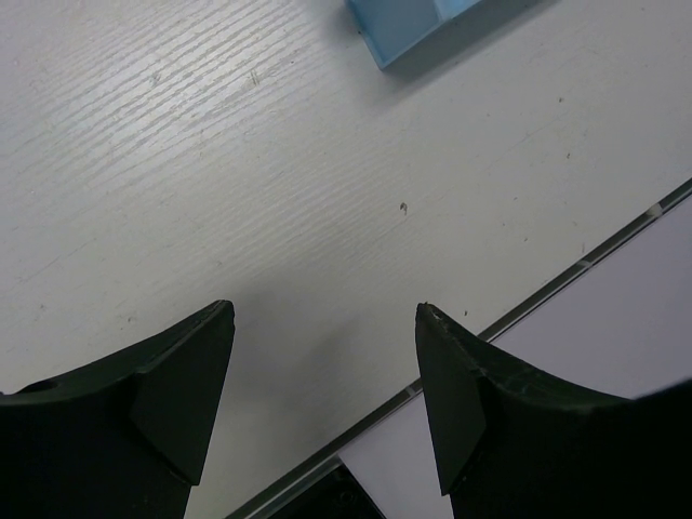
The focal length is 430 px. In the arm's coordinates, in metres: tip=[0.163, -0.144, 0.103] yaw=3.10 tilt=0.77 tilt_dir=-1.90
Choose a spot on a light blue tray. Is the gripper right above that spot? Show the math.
Light blue tray: pixel (393, 24)
Where the gripper would land: (284, 268)
Offset right in the picture ≈ 0.047 m
Offset up in the picture ≈ 0.120 m
Picture right, in the arm's axes = (cos(yaw), sin(yaw)) = (cos(3.10), sin(3.10)) = (-0.999, 0.042)
Picture up, in the arm's axes = (-sin(yaw), cos(yaw)) = (-0.042, -0.999)
Move = offset right × picture right + offset up × picture up = 0.047 × (-0.999, 0.042) + 0.120 × (-0.042, -0.999) = (-0.052, -0.118) m
Target = tip + move = (0.163, -0.144) + (-0.052, -0.118) = (0.111, -0.262) m
Length of the move = √((-0.052)² + (-0.118)²) = 0.129 m
Lined up (within 0.02 m)? 0.129 ≥ 0.02, so no
